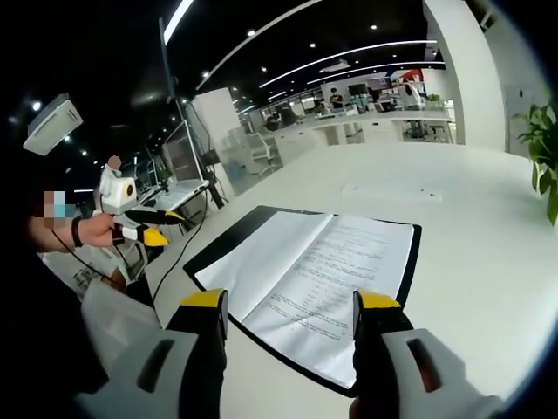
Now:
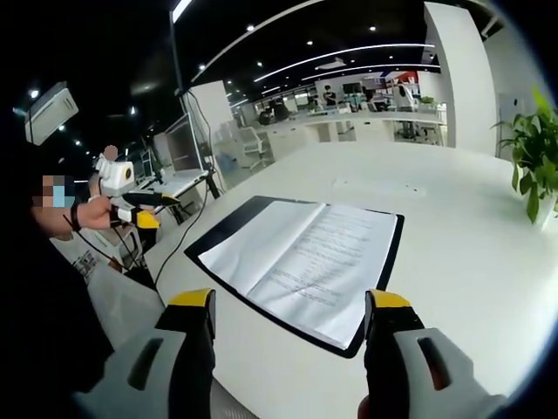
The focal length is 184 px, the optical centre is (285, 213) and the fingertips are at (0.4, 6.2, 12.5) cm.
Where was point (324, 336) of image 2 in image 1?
[326, 375]
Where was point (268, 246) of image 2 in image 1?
[268, 265]
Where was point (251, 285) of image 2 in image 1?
[247, 311]
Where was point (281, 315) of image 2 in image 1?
[278, 347]
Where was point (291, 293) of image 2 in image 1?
[291, 323]
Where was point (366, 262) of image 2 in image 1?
[379, 284]
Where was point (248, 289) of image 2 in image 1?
[244, 315]
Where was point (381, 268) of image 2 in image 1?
[396, 291]
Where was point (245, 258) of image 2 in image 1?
[243, 279]
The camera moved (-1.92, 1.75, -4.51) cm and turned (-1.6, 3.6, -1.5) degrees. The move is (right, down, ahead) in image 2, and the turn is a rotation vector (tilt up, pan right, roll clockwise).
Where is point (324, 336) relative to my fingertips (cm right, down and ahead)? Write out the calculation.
Same point in image 1: (326, 375)
Lens distortion: too large to triangulate
Depth by eye ~ 19.7 cm
Right of the camera ~ 5.1 cm
Down from the camera ~ 16.0 cm
Offset = (right, down, depth) - fingertips = (5.1, 16.0, 19.7) - (0.4, 6.2, 12.5) = (4.7, 9.8, 7.2) cm
Between the fingers? no
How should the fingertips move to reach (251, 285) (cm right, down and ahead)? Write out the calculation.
Same point in image 1: (247, 311)
Lens distortion: too large to triangulate
Depth by eye ~ 30.1 cm
Right of the camera ~ -6.0 cm
Down from the camera ~ 12.7 cm
Offset = (right, down, depth) - fingertips = (-6.0, 12.7, 30.1) - (0.4, 6.2, 12.5) = (-6.4, 6.5, 17.6) cm
Between the fingers? no
